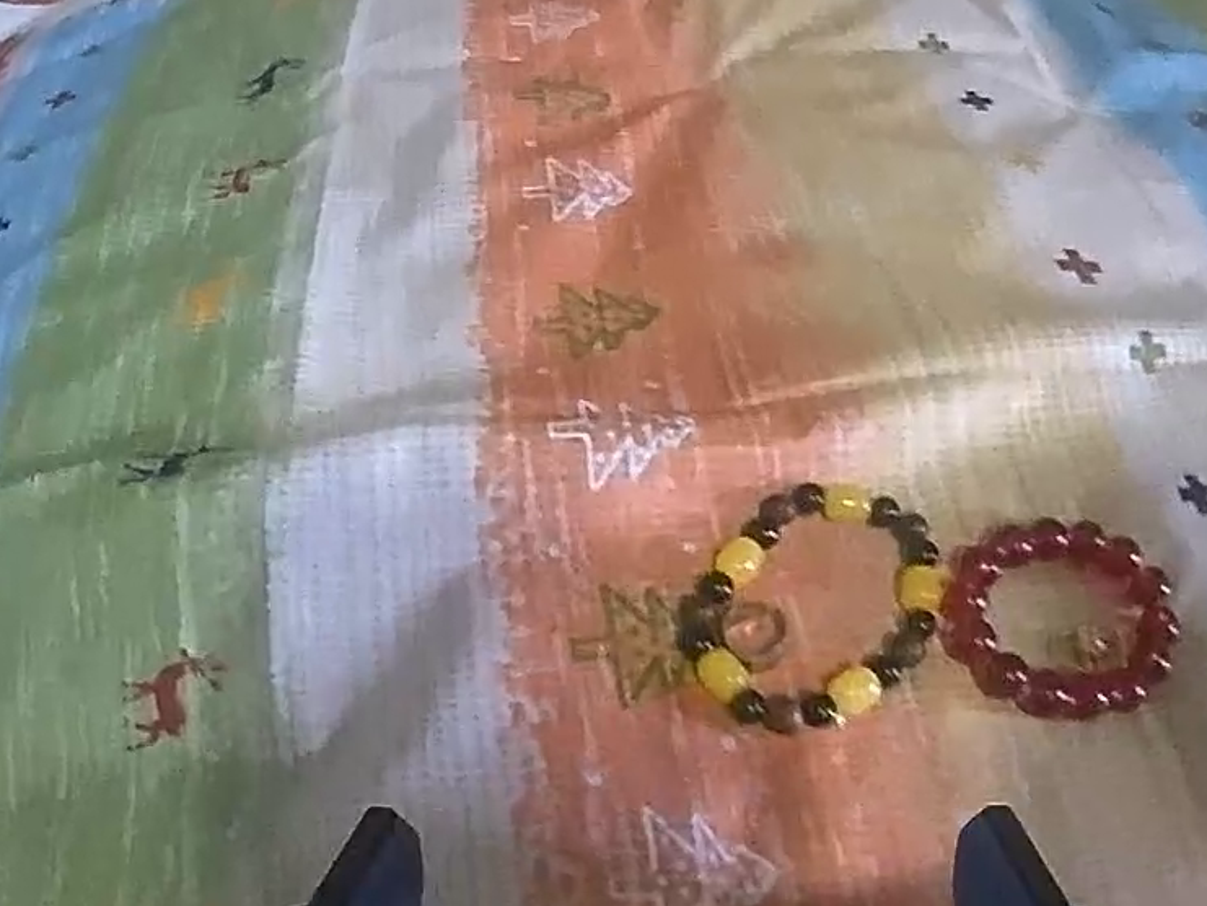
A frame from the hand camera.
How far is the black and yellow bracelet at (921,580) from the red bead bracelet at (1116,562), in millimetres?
65 mm.
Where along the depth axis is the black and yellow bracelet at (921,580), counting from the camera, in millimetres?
289 mm.
